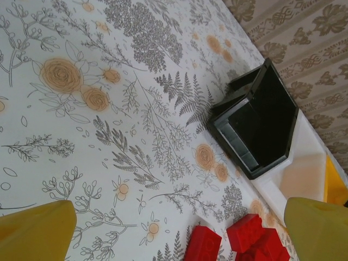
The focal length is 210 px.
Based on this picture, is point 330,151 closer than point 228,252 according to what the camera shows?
No

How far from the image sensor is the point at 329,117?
63.2cm

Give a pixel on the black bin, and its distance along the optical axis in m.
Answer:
(260, 122), 0.429 m

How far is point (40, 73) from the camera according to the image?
0.21 meters

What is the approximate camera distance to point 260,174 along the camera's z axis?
32.5cm

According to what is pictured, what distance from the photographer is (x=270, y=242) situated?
0.32 m

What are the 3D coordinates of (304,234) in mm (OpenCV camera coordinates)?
(49, 40, 80)

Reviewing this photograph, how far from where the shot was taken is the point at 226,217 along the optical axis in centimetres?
31.8

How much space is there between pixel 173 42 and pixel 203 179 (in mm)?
224

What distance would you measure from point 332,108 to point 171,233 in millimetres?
612

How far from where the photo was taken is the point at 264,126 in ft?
1.35

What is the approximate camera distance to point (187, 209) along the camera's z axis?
0.908 feet

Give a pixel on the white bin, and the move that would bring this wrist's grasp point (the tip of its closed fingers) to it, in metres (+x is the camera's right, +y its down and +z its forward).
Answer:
(296, 169), offset (0.249, 0.046, 0.344)

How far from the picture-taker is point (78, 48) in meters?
0.24

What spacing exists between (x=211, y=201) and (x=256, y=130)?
0.611 ft

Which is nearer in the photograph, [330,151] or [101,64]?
[101,64]

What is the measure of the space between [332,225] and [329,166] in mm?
477

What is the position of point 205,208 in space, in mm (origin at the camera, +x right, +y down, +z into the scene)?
(41, 108, 296)

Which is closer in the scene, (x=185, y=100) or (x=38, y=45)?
(x=38, y=45)
